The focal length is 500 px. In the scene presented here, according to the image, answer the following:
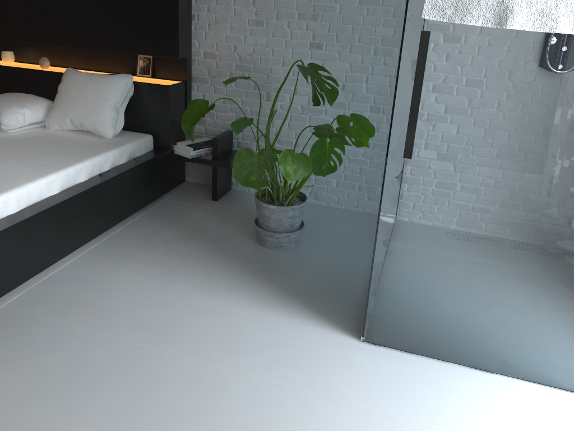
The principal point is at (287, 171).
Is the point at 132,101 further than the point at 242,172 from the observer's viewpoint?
Yes

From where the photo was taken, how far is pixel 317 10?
123 inches

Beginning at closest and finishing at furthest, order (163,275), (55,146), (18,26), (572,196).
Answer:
(572,196)
(163,275)
(55,146)
(18,26)

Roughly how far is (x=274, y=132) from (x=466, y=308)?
6.24 ft

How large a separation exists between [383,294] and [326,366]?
36cm

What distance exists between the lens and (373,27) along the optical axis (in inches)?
120

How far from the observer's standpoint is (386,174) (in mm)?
1840

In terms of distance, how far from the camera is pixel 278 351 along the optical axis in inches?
78.7

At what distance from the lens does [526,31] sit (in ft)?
5.15

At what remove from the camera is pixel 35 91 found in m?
3.59

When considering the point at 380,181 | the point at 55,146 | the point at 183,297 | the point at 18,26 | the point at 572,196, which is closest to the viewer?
the point at 572,196

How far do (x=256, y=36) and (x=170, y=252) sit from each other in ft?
4.97

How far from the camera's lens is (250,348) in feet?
6.57

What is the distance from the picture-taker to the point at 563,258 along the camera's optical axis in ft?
5.71

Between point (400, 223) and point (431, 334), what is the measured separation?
0.49m

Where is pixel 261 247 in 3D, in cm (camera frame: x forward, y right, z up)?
(284, -15, -43)

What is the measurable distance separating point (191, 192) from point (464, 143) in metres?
2.27

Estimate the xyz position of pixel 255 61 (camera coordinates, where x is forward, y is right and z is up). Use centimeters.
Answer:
(334, -21, 74)

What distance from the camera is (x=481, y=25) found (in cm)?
159

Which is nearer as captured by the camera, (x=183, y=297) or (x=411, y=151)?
(x=411, y=151)

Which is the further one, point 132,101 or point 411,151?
point 132,101

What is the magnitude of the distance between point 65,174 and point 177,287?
85 cm

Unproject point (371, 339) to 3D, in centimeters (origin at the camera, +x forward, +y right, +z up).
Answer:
(207, 35, -70)
